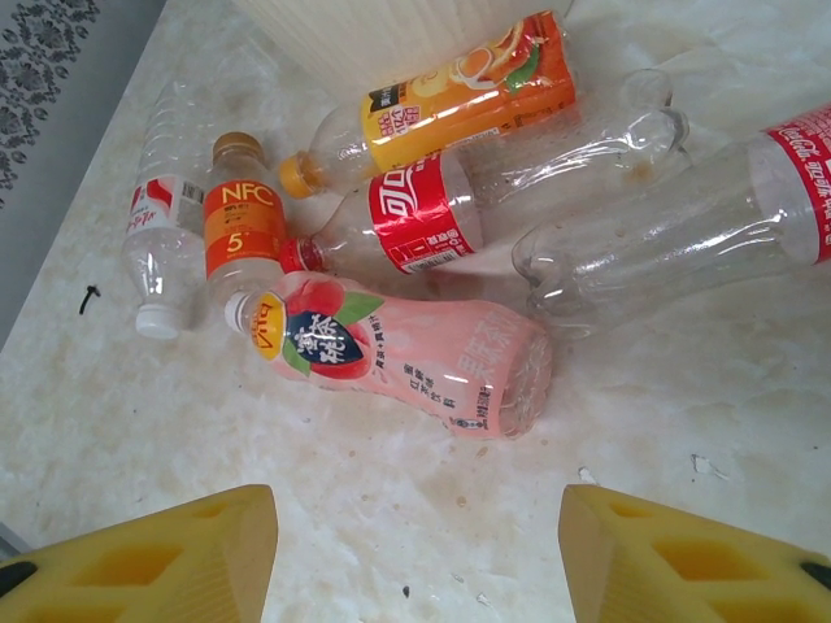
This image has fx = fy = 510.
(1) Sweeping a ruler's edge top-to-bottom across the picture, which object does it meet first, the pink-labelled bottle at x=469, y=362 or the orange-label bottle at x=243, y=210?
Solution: The orange-label bottle
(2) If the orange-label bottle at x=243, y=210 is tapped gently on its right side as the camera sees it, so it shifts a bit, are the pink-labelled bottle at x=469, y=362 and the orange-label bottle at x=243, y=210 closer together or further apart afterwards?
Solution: Further apart
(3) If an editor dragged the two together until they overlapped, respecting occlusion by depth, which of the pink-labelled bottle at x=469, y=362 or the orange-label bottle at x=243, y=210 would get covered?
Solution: The orange-label bottle
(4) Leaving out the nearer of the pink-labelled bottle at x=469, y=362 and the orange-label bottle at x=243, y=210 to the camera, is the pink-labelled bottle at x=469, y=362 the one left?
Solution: No
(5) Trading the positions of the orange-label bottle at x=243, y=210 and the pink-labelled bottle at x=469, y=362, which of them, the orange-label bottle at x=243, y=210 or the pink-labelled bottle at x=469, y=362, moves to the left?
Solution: The pink-labelled bottle
